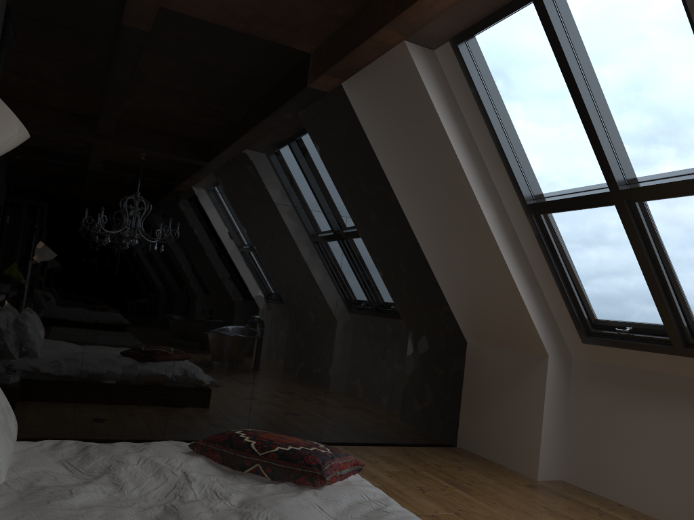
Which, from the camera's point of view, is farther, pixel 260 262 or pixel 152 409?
pixel 260 262

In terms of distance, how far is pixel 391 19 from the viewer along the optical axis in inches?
153

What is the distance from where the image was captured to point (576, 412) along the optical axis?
193 inches

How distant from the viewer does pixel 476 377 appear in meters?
5.69

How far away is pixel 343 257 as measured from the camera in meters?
5.34

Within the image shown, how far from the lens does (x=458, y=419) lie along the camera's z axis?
5.83 meters

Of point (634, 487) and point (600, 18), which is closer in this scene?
point (600, 18)

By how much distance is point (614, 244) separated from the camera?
4.12m

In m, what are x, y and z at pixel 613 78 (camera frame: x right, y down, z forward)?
(1.55, -1.05, 3.49)

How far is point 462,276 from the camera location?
536 cm

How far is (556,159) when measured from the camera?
415 centimetres

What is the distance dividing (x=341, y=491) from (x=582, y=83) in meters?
2.74

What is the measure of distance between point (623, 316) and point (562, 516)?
149 cm

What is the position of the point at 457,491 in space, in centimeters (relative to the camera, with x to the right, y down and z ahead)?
(78, 164, 423)

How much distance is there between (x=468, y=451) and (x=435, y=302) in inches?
55.8

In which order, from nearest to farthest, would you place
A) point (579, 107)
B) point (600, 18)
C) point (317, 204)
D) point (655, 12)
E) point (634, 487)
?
point (655, 12), point (600, 18), point (579, 107), point (634, 487), point (317, 204)

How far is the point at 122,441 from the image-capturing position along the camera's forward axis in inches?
178

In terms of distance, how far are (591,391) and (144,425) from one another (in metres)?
3.51

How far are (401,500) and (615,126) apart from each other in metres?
2.70

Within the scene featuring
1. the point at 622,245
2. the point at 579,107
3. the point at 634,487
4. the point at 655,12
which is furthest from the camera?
the point at 634,487

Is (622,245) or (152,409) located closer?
(622,245)

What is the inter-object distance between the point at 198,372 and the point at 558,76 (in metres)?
3.39

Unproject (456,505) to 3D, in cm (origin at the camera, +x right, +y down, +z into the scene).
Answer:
(71, 160, 392)
